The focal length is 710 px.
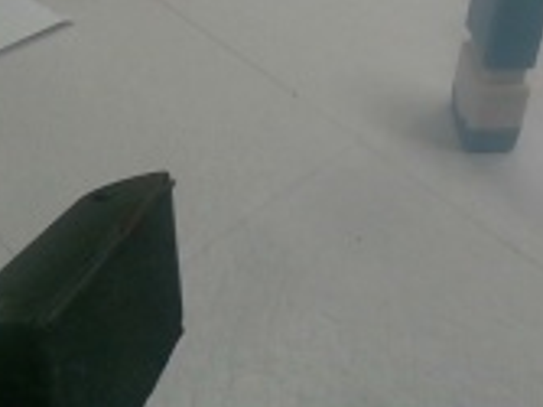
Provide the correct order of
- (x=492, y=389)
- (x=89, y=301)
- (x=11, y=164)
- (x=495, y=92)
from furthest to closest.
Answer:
1. (x=11, y=164)
2. (x=495, y=92)
3. (x=492, y=389)
4. (x=89, y=301)

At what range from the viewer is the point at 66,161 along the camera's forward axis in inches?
8.18

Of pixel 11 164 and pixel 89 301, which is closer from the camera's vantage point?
pixel 89 301

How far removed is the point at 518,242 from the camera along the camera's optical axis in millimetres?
182

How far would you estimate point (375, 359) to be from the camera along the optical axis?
0.16 m

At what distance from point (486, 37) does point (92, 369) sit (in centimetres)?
13.9

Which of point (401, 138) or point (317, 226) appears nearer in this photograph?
point (317, 226)

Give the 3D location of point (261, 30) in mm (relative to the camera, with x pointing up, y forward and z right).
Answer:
(60, 247, -3)

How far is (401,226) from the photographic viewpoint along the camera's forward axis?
0.19 metres

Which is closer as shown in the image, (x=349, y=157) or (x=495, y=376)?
(x=495, y=376)

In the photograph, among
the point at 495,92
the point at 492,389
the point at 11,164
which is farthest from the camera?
the point at 11,164

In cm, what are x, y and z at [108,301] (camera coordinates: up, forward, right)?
(-1.0, 7.8, -1.7)

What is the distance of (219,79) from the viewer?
230 millimetres

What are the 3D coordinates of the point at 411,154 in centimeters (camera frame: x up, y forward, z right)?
(1.4, 20.5, 4.2)

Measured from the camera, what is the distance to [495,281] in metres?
0.17

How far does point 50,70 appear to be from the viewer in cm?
23.5

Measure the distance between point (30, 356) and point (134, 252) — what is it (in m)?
0.02

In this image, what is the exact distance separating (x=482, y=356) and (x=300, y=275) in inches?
1.92

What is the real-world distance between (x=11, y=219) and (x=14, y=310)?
0.13 m

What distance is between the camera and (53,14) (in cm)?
25.3

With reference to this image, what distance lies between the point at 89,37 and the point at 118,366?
0.19 m

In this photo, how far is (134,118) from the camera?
8.60 inches

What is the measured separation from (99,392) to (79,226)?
19mm
